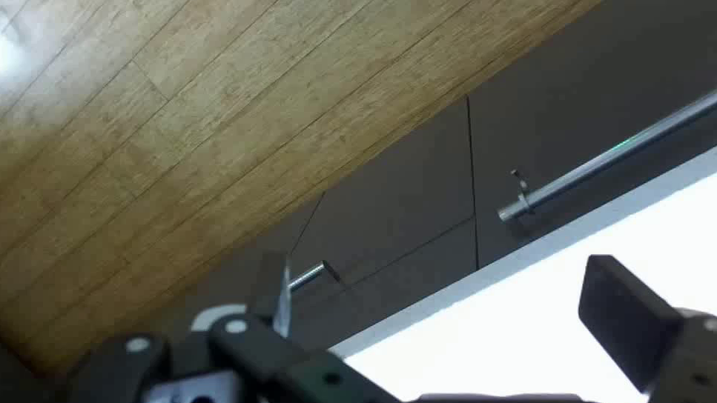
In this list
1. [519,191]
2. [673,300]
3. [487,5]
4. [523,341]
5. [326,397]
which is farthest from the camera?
[487,5]

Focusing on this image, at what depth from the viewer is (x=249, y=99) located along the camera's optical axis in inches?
54.34

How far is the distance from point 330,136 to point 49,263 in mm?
1062

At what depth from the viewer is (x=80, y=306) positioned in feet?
5.84

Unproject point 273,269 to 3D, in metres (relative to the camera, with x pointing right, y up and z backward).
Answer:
(-0.023, -0.018, -0.147)

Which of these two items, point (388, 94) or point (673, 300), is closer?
point (673, 300)

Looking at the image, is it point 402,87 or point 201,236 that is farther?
point 201,236

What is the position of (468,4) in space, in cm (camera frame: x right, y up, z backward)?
(23.7, 42.9, -121.3)

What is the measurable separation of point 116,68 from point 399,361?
3.975ft

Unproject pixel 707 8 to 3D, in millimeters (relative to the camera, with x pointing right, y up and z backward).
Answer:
(406, 225, -665)

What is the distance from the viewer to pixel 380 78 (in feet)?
4.29

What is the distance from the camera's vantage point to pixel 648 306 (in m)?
0.13

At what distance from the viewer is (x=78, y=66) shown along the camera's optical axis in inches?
56.06

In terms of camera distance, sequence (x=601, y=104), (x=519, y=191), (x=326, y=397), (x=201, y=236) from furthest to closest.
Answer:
(x=201, y=236)
(x=601, y=104)
(x=519, y=191)
(x=326, y=397)

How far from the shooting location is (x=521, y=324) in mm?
500

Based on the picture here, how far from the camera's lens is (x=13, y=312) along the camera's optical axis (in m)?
1.85

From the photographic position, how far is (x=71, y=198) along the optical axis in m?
1.60

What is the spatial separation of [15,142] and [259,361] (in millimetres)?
1768

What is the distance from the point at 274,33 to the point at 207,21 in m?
0.17

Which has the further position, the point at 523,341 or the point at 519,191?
the point at 519,191

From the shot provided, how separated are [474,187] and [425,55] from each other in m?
0.66

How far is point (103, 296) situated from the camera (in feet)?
5.72

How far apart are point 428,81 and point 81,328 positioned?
4.698ft
